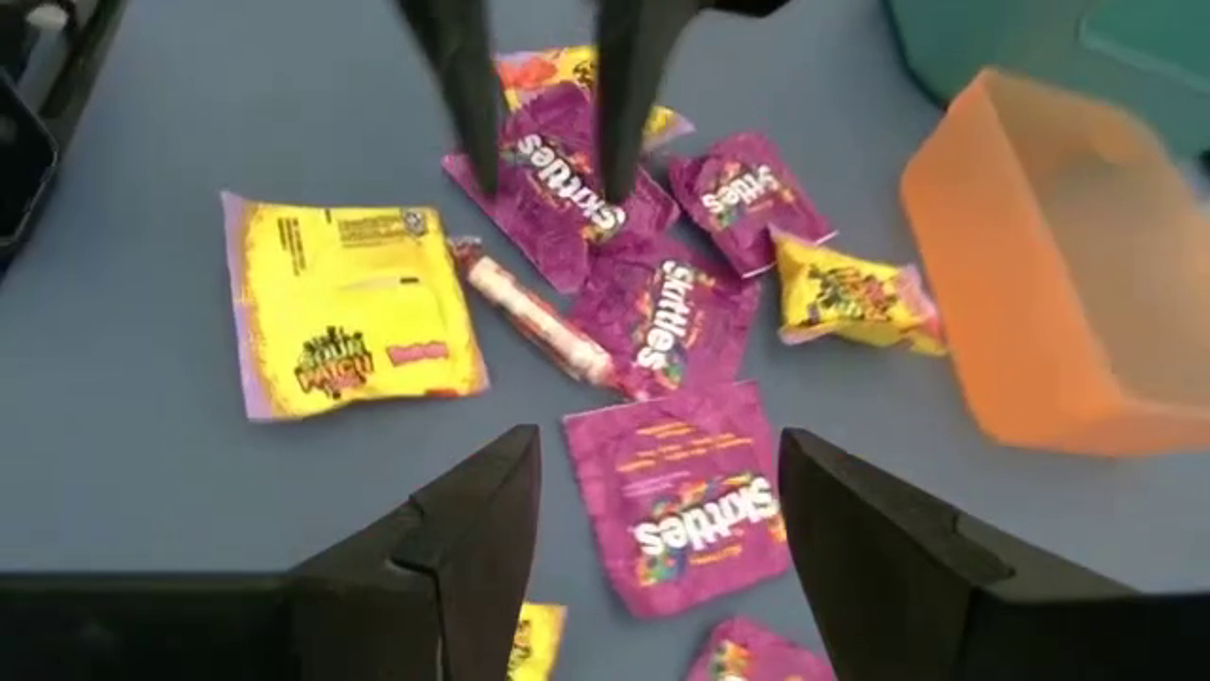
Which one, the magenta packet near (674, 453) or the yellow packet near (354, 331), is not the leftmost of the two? The magenta packet
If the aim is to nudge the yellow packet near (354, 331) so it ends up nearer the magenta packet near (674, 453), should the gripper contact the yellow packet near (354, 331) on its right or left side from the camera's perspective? Left
